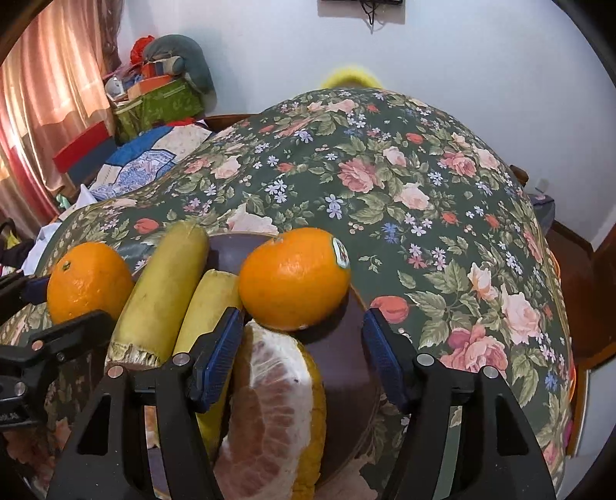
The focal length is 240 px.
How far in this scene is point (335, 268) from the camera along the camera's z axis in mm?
113

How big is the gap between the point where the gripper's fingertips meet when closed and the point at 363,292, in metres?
0.06

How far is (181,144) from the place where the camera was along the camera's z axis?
2.279 feet

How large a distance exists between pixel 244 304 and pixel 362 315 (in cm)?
6.7

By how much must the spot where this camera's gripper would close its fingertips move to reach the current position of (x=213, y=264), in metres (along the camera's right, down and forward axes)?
(-0.066, -0.029, 0.038)

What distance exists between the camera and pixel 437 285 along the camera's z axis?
16.5cm

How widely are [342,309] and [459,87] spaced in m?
1.27

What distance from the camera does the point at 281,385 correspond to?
9.9 centimetres

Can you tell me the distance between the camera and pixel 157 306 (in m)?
0.11

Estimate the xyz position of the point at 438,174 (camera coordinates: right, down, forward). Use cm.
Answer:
(17.7, -10.5, 25.8)

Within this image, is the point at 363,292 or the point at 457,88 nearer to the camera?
the point at 363,292

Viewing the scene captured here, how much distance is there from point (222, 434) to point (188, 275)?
0.308 feet

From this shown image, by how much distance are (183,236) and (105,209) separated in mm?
236

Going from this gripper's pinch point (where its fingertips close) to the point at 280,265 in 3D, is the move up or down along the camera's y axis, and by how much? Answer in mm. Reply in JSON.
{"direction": "up", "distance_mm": 31}

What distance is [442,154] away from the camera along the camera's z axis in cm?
28.2

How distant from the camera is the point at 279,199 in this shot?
8.98 inches

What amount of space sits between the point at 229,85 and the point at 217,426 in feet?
5.33

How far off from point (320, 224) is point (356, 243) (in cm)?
3.8

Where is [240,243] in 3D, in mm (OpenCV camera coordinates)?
(-45, -9, 174)

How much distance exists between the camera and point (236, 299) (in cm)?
13.1

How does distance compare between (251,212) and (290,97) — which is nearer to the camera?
(251,212)

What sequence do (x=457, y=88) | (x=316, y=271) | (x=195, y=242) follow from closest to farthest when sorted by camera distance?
(x=316, y=271) < (x=195, y=242) < (x=457, y=88)

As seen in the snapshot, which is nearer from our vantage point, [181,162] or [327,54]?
[181,162]

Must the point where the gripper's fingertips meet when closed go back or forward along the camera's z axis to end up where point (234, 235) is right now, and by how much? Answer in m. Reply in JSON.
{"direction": "forward", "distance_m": 0.049}

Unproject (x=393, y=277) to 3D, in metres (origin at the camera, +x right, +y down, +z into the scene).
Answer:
(0.071, 0.017, 0.174)

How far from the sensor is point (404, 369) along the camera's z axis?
7.1 centimetres

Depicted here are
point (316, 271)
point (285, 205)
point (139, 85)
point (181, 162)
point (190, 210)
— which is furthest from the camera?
point (139, 85)
